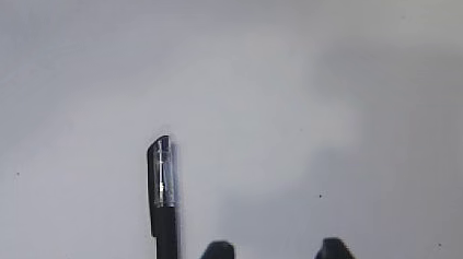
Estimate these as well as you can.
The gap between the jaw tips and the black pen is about 0.177 m.
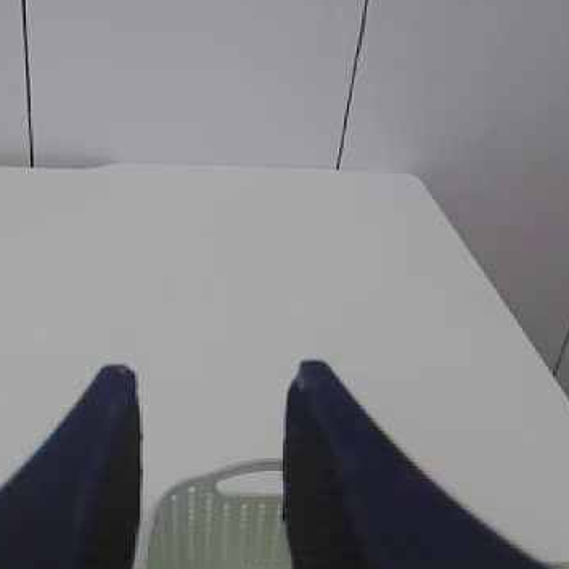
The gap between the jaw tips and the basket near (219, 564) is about 0.412 m.
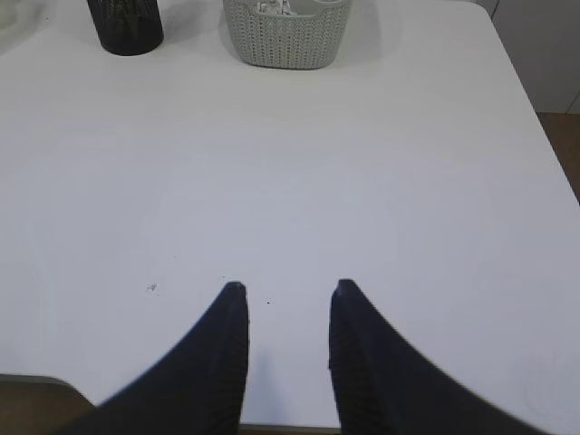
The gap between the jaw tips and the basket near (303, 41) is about 0.438 m.
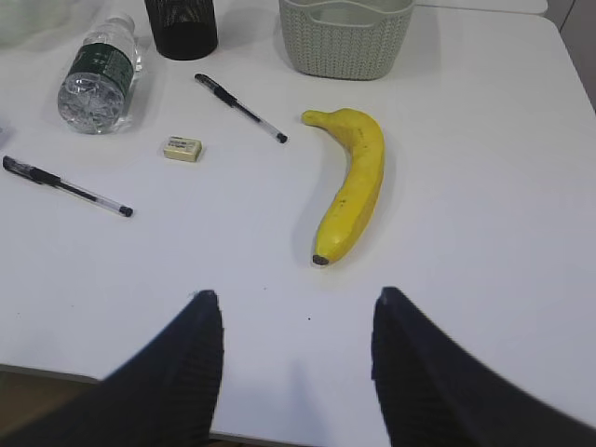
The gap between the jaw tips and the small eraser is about 0.363 m.
